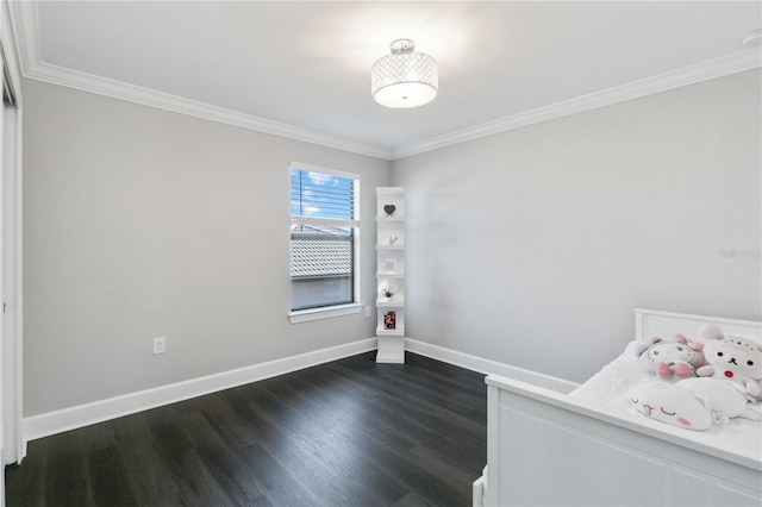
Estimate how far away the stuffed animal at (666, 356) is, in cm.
178.0
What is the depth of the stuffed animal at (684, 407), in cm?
124.7
